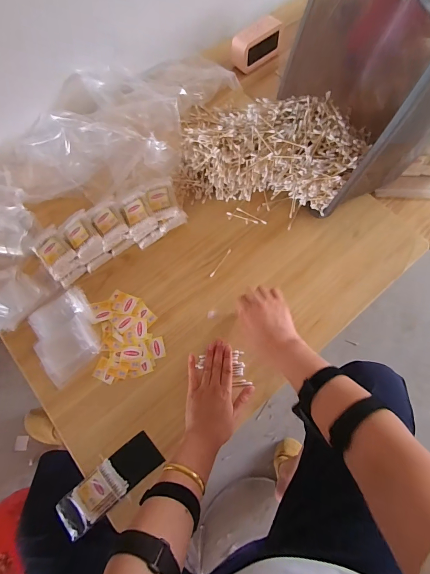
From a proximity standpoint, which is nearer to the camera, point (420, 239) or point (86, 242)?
point (86, 242)

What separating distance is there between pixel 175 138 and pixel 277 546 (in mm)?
811

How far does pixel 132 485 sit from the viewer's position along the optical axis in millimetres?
524

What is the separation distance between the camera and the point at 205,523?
929mm

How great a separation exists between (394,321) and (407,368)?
16.3 centimetres

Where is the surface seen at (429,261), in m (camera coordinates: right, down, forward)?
(0.803, -0.095, 1.190)

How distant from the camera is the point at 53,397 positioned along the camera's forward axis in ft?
1.898

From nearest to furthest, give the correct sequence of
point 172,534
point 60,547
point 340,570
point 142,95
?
point 172,534
point 340,570
point 60,547
point 142,95

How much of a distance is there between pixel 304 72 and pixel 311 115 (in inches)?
2.95

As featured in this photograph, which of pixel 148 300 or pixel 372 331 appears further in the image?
pixel 372 331

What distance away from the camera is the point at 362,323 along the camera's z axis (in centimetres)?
109.4

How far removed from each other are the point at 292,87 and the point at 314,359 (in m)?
0.519

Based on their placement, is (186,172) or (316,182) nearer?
(316,182)

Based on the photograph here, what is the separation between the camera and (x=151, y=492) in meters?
0.418

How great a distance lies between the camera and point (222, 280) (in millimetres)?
631

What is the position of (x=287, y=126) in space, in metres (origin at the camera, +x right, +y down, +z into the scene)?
(0.145, -0.320, 0.632)

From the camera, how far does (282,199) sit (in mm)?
688

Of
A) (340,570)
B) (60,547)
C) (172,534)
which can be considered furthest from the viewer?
(60,547)

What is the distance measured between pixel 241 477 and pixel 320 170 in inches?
35.17

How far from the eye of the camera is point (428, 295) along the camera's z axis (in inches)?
46.15

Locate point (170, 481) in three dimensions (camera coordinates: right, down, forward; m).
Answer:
(-0.059, 0.260, 0.424)

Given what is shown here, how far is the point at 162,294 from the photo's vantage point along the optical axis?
2.092 feet

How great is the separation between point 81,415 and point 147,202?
0.414 m
